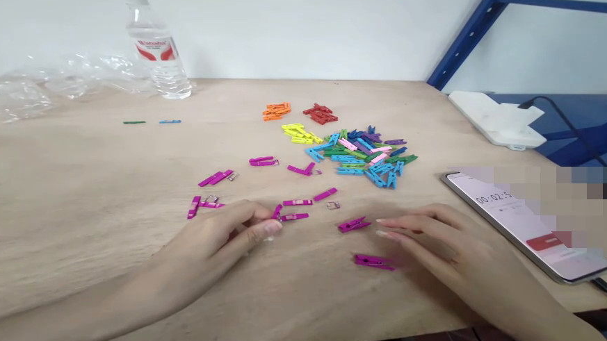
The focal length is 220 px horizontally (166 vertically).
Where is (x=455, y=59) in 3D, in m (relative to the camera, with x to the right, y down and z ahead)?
(0.393, -0.380, 0.536)

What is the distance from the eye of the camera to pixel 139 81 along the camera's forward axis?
0.423 meters

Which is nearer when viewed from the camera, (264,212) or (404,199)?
(264,212)

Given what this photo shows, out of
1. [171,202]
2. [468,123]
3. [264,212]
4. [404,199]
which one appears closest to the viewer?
[264,212]

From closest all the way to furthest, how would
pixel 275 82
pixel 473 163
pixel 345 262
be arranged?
1. pixel 345 262
2. pixel 473 163
3. pixel 275 82

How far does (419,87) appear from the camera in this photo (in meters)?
0.578

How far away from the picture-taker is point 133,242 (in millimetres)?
242

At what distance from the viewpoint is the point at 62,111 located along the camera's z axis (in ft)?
1.185

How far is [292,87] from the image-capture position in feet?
1.654

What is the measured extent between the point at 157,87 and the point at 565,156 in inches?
29.76

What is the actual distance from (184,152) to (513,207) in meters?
0.445

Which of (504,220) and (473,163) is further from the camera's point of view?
(473,163)

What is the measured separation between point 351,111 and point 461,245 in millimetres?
343

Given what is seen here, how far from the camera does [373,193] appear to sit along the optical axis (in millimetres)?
306

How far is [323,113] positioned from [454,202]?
27.4cm

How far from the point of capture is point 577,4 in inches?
15.62

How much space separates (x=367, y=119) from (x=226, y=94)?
1.023 feet

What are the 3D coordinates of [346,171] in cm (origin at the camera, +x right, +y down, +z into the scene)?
(5.9, -0.1, 32.3)

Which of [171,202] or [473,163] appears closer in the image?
[171,202]

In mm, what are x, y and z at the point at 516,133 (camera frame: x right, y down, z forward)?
(372, -90, 402)

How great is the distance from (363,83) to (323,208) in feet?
1.584

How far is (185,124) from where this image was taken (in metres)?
0.370

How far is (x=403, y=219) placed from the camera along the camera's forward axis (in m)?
0.227
